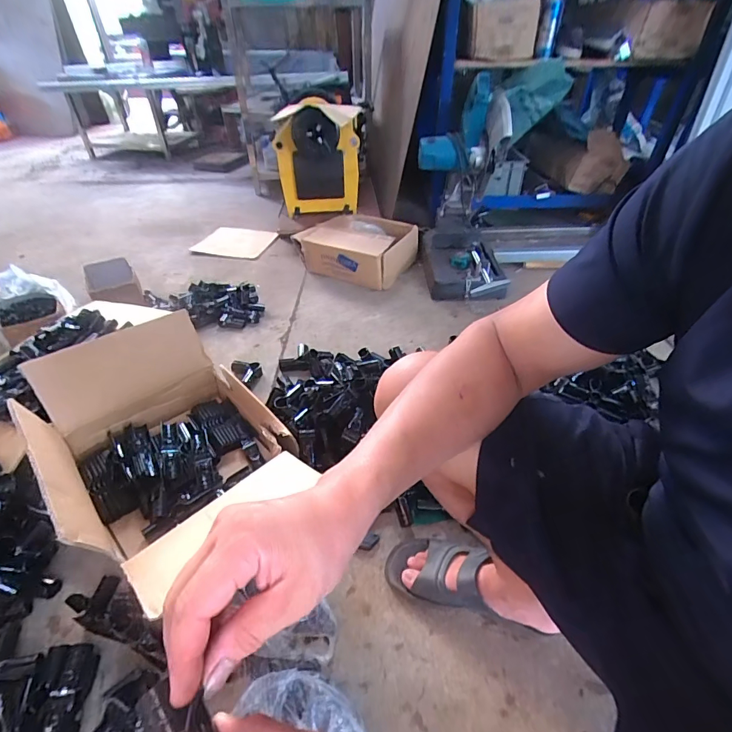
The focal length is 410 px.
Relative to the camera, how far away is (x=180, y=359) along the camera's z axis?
0.888m

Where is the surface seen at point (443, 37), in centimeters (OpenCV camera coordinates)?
(27.4, -116.4, 146.5)

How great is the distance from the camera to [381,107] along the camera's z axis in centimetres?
219.9

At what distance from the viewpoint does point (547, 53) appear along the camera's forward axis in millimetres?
1698

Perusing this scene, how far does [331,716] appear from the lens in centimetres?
53.3

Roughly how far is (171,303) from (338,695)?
1.195 m

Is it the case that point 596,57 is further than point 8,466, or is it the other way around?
point 596,57

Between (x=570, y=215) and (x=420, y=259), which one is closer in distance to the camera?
(x=420, y=259)

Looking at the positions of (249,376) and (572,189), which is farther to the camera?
(572,189)

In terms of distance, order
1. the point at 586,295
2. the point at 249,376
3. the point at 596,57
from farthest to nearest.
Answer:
1. the point at 596,57
2. the point at 249,376
3. the point at 586,295

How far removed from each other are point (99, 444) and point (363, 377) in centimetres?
53.7

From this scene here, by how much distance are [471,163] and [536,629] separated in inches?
56.92

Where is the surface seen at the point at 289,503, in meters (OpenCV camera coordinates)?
(-0.050, 0.090, 0.271)

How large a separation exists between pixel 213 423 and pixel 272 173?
1810mm

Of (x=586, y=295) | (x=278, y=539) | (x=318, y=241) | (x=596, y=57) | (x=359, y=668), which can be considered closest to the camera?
(x=278, y=539)

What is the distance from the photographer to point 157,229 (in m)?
2.025

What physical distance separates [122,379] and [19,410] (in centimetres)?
18.5

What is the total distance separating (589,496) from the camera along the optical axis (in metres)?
0.438

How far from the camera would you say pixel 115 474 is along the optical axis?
0.762m

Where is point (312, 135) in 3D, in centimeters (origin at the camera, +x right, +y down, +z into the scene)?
(-20.9, -89.7, 160.7)

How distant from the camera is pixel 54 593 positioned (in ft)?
2.311

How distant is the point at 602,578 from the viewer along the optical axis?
16.00 inches

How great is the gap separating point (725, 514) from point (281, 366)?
954 mm
